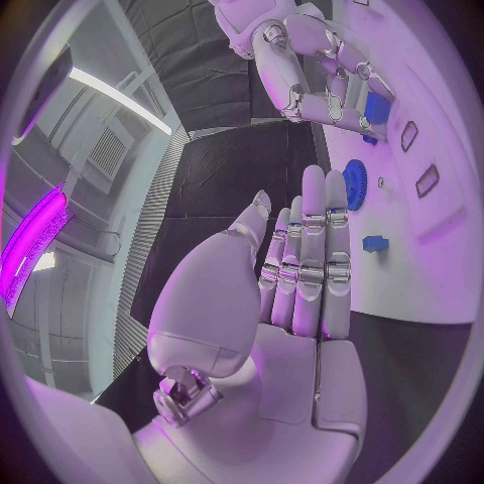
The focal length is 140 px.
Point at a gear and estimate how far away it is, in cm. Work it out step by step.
Location: (355, 184)
Edges: (354, 159), (354, 210)
Apparent size = 210 - 159 = 51 px
True size: about 5.3 cm
Depth = focal length * true size / apparent size = 140 * 5.3 / 51 = 14.5 cm
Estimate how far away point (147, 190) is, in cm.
158.4
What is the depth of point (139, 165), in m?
1.637
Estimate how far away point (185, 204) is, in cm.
117.3
